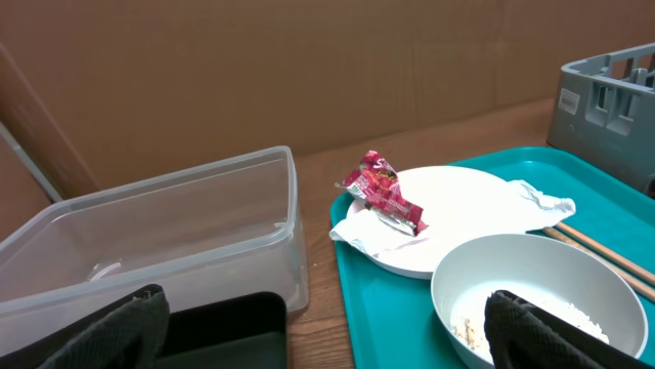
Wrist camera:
If you covered the half of the photo that doesn't show the part of the white bowl at x=526, y=264, which half would stay visible, right or left?
Right.
To push the white napkin at x=537, y=210 off the farther of the photo's left and right edges, which side of it do I poke, left or right?
Right.
